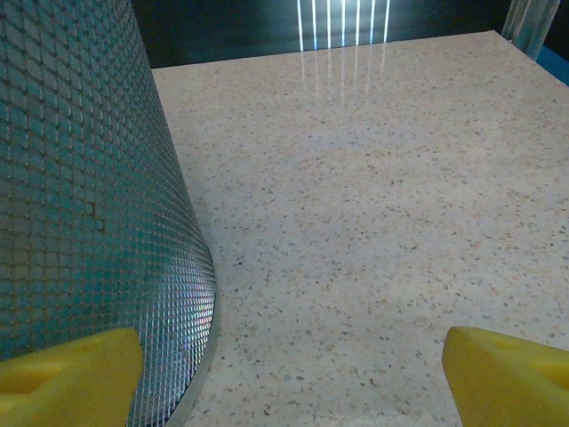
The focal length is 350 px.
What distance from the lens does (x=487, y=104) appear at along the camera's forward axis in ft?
1.085

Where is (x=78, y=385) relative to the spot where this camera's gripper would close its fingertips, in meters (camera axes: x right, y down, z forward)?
(-0.042, -0.002, -0.026)

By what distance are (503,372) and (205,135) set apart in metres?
0.318

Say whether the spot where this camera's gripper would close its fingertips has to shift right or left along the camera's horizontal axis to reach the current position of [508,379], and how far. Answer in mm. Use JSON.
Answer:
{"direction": "right", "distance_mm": 42}

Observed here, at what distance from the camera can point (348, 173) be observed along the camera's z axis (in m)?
0.278

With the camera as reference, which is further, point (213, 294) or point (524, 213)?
point (524, 213)

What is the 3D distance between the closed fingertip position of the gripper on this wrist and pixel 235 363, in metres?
0.101

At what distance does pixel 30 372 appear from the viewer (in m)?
0.070

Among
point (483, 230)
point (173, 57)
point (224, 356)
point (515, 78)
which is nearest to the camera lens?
point (224, 356)

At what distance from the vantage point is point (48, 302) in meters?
0.084

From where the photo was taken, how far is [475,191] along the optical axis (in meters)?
0.250

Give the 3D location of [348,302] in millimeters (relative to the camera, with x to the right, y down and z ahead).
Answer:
(36, 49, 199)

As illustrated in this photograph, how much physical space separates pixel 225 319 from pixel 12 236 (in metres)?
0.140

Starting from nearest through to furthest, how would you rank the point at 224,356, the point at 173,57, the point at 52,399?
the point at 52,399 < the point at 224,356 < the point at 173,57

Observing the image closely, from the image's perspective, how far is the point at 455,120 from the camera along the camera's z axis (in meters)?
0.317

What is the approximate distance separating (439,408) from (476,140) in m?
0.223

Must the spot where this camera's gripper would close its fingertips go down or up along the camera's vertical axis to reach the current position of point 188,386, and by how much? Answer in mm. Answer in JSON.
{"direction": "down", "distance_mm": 45}

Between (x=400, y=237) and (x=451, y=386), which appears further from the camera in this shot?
(x=400, y=237)

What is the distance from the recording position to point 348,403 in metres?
0.162

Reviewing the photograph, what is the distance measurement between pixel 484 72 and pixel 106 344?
1.426 feet

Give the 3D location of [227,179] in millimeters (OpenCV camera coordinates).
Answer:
(-49, -31, 289)

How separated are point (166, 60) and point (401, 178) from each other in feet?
1.213

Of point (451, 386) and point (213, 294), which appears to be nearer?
point (451, 386)

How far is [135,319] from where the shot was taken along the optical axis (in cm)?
12.0

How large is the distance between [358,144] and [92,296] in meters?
0.254

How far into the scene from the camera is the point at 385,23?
44.3cm

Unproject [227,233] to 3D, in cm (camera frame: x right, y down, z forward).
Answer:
(-4.1, 1.2, 24.7)
